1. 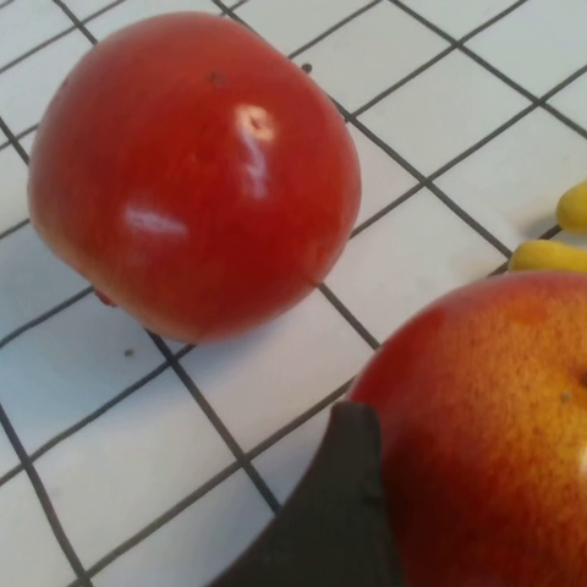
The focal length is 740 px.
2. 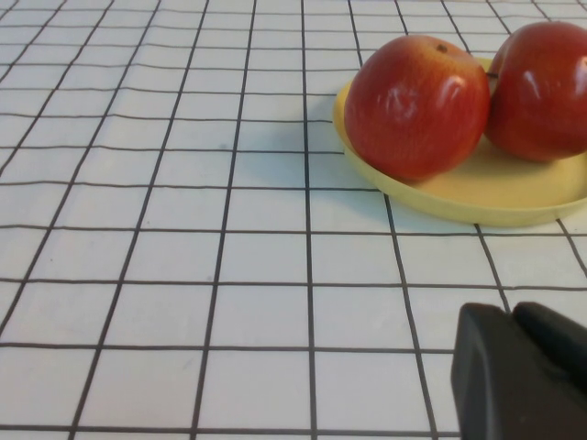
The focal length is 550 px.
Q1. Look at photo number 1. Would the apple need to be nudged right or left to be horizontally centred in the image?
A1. right

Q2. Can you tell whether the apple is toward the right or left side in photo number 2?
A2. right

